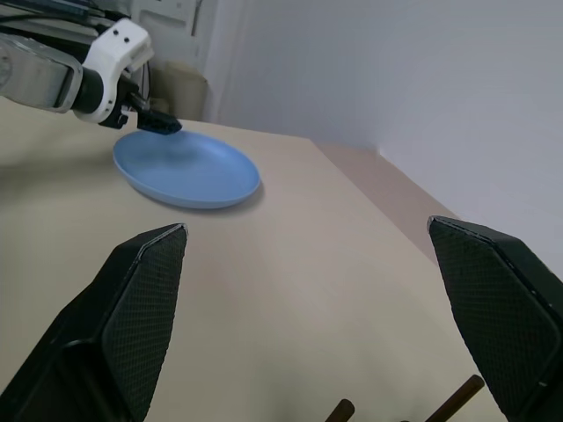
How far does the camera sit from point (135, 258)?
7.1 centimeters.
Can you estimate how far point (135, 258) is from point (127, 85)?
39.8 centimeters.
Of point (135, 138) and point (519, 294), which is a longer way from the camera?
Point (135, 138).
